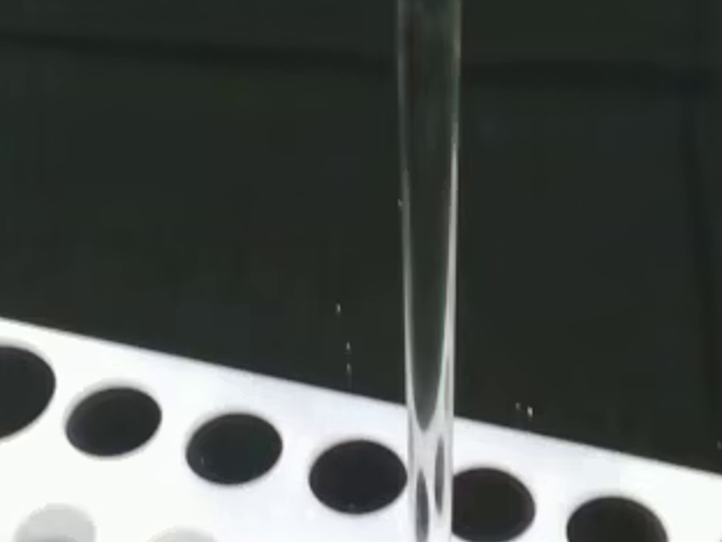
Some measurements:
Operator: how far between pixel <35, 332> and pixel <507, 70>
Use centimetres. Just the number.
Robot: 25.3
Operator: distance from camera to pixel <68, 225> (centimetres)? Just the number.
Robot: 47.7
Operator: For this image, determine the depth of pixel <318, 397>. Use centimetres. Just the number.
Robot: 32.0
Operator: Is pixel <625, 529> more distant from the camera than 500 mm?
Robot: No.
